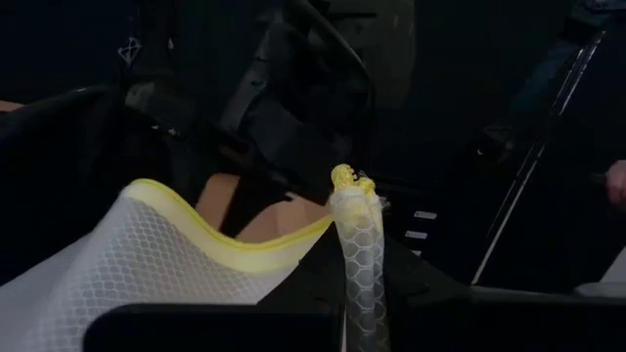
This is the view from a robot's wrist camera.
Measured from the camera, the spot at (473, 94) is 559 mm away.
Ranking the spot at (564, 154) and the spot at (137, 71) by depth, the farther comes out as the spot at (564, 154).
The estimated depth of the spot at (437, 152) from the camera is 589 mm.
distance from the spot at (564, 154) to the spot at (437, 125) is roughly 305 mm
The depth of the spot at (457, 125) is 576 mm.
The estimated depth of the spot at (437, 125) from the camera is 572 mm.
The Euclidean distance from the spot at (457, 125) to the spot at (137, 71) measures 532 mm.
